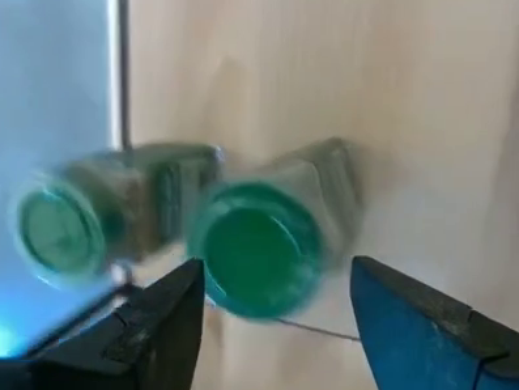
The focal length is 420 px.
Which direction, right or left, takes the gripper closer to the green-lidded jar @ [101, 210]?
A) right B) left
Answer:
B)
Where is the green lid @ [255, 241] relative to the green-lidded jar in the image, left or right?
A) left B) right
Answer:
B)
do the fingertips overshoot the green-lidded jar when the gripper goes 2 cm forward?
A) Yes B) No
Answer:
B)
